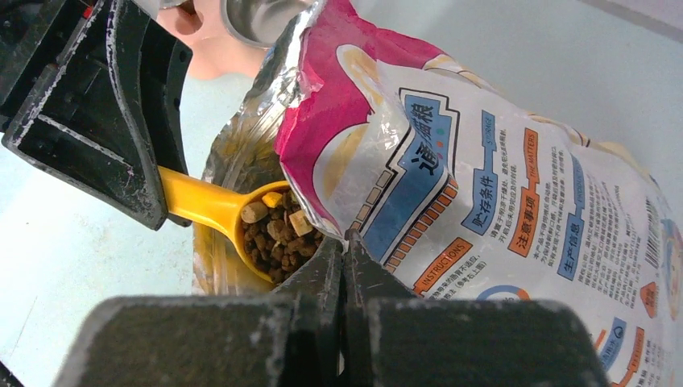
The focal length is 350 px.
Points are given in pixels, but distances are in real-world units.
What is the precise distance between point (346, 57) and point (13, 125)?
0.563ft

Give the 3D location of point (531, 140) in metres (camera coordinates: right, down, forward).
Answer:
(0.098, -0.028, 0.180)

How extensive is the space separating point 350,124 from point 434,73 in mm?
64

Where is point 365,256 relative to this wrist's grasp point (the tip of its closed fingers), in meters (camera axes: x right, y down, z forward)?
(0.007, 0.002, -0.040)

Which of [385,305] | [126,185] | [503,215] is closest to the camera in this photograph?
[385,305]

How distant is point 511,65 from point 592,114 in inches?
3.93

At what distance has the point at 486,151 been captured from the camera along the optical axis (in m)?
0.165

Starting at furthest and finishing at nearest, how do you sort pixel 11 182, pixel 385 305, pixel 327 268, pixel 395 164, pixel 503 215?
pixel 11 182 > pixel 503 215 > pixel 395 164 > pixel 327 268 > pixel 385 305

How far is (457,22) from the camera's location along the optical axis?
1.349 feet

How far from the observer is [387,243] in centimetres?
15.3

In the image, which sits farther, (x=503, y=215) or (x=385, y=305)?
(x=503, y=215)

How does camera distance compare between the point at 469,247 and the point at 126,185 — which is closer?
the point at 469,247

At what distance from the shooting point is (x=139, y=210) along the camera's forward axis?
0.183 metres

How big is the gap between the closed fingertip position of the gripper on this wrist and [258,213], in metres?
0.057

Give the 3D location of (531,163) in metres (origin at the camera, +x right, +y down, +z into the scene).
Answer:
(0.095, -0.016, 0.175)

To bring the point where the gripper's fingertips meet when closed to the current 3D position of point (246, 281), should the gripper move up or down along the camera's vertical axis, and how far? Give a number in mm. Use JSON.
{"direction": "down", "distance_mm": 31}

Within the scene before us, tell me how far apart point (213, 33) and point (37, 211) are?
0.305 m

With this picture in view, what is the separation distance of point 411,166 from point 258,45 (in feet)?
1.013

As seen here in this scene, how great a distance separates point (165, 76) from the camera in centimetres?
21.8

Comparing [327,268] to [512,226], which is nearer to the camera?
[327,268]

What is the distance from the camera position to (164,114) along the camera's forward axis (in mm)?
215

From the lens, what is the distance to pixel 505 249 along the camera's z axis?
0.163 m

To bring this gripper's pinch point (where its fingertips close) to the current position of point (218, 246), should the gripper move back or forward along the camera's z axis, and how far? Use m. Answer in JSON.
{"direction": "forward", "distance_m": 0.054}

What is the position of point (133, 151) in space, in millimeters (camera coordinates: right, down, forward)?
(-113, -23, 184)

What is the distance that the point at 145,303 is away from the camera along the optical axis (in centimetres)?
3.5

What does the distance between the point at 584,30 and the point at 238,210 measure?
17.15 inches

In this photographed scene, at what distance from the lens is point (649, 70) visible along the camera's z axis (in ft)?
1.217
